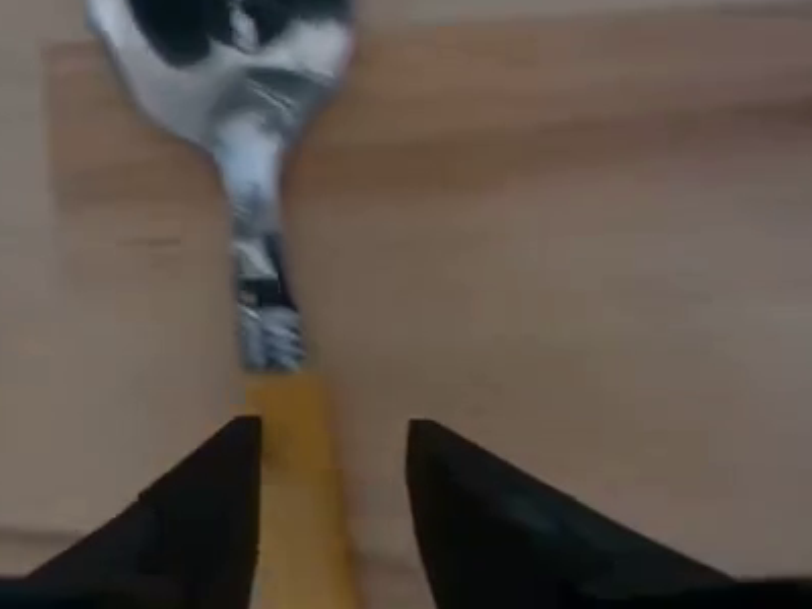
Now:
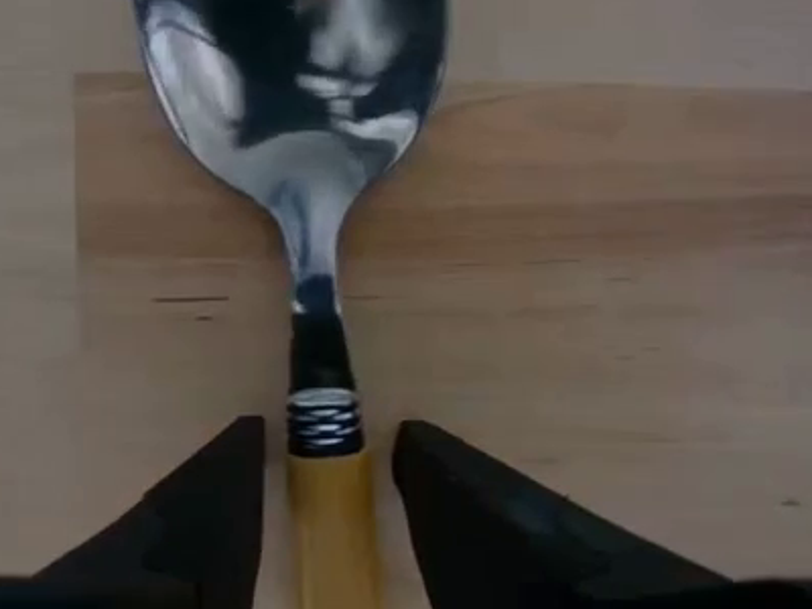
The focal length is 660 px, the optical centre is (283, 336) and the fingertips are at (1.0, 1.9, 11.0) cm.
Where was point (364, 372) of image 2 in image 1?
[311, 299]
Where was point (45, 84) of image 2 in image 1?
[17, 57]
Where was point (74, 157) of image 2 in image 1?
[46, 122]
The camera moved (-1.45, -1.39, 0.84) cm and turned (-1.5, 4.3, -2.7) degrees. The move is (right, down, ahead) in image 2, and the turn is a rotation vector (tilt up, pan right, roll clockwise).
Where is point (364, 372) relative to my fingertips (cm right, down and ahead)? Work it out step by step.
Same point in image 1: (311, 299)
Lens distortion: small
Corrected for the turn = (311, 299) rotated by (1.5, -4.3, 2.7) degrees = (264, 282)
Parallax in x = 264 - 364 = -100 px
Pixels from centre = 264 - 283 = -19 px
Depth = (focal length * move right - pixels from centre * move ahead) / parallax = (660 * (-1.45) - (-19) * 0.84) / (-100) = (-957 - (-15.96)) / (-100) = -941.04 / (-100) = 9.4 cm
Right of the camera = (x - centre x) * depth / focal length = (364 - 283) * 9.4 / 660 = 1.2 cm
Down from the camera = (y - centre y) * depth / focal length = (372 - 336) * 9.4 / 660 = 0.5 cm
From the fingertips = (right, down, depth) - fingertips = (1.2, 0.5, 9.4) - (1.0, 1.9, 11.0) = (0.2, -1.4, -1.6) cm
Between the fingers? no
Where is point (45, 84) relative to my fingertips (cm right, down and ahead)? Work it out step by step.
Same point in image 1: (17, 57)
Lens distortion: small
Corrected for the turn = (17, 57) rotated by (1.5, -4.3, 2.7) degrees = (-31, 13)
Parallax in x = -31 - 45 = -76 px
Pixels from centre = -31 - 283 = -314 px
Depth = (focal length * move right - pixels from centre * move ahead) / parallax = (660 * (-1.45) - (-314) * 0.84) / (-76) = (-957 - (-263.76)) / (-76) = -693.24 / (-76) = 9.1 cm
Right of the camera = (x - centre x) * depth / focal length = (45 - 283) * 9.1 / 660 = -3.3 cm
Down from the camera = (y - centre y) * depth / focal length = (84 - 336) * 9.1 / 660 = -3.5 cm
From the fingertips = (right, down, depth) - fingertips = (-3.3, -3.5, 9.1) - (1.0, 1.9, 11.0) = (-4.3, -5.4, -1.9) cm
Between the fingers? no
